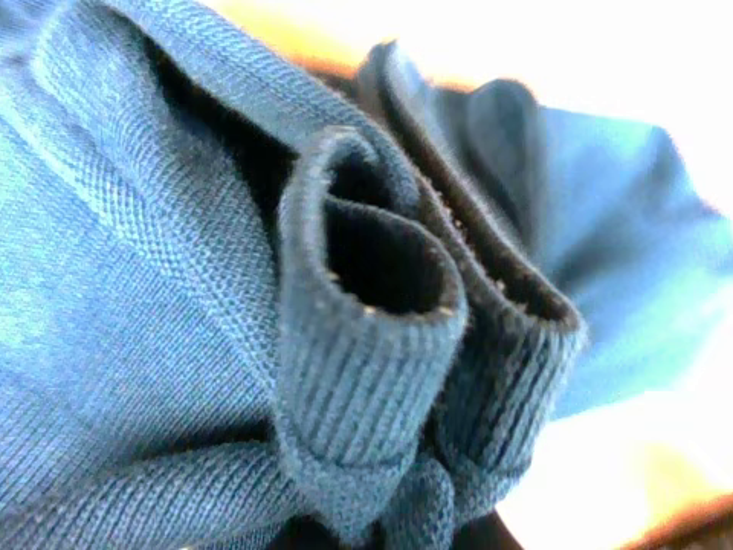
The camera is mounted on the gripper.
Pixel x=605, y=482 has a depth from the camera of 37.2 cm.
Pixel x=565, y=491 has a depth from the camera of 36.2 cm.
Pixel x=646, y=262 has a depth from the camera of 30.1 cm.
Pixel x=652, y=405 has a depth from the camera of 36.3 cm.
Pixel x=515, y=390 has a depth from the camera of 7.0 cm.
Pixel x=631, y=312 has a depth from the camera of 30.2 cm.
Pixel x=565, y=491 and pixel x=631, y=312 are 15.3 cm apart.
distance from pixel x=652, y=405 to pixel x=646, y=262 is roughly 13.2 cm
